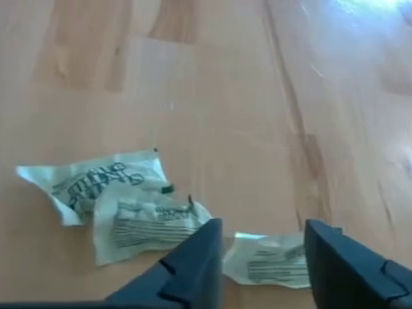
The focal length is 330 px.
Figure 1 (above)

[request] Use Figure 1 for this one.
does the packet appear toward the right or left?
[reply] left
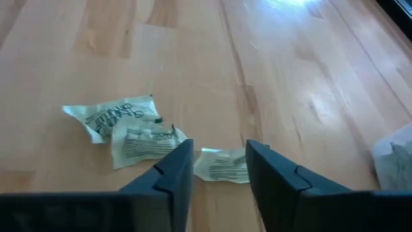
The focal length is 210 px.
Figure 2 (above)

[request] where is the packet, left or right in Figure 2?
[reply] left
